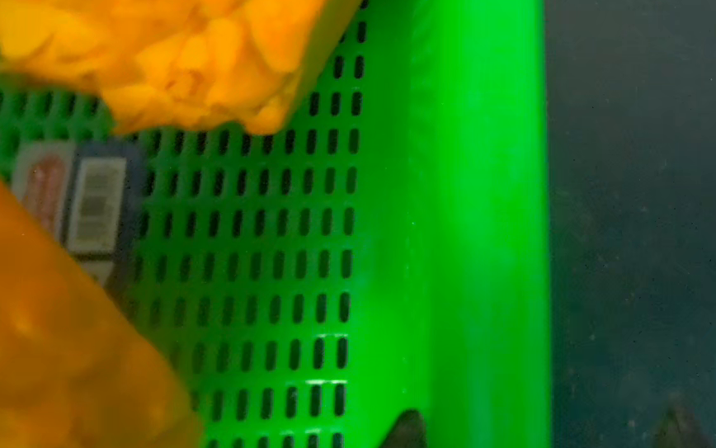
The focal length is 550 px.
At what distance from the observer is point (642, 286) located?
0.17 m

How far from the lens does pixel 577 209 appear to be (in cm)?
17.4

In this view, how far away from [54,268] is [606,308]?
139mm

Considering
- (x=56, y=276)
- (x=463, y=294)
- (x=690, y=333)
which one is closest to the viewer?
(x=463, y=294)

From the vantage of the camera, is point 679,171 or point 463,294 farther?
point 679,171

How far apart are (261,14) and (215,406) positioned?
0.10 m

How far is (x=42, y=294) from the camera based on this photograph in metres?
0.12

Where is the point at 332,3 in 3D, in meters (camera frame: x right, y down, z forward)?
(-0.005, -0.040, 0.110)

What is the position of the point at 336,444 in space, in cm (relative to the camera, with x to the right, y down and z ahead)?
(-0.3, 5.3, 16.6)

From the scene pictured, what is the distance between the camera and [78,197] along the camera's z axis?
17.8 centimetres

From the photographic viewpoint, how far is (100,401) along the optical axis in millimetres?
121

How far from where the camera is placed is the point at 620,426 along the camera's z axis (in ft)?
0.54

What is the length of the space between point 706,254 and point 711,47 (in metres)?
0.07

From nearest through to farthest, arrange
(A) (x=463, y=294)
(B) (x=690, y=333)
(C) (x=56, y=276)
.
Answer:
(A) (x=463, y=294)
(C) (x=56, y=276)
(B) (x=690, y=333)

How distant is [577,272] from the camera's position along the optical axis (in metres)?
0.17

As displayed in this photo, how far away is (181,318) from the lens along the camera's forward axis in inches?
6.89

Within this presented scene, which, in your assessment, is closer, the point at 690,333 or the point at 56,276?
the point at 56,276

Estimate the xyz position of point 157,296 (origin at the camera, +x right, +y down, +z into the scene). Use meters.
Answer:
(-0.049, 0.016, 0.175)

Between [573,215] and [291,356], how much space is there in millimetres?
92

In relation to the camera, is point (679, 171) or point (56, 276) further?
point (679, 171)

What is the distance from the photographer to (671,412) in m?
0.08

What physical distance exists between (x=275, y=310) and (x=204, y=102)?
73 millimetres

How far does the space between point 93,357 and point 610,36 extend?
166 mm
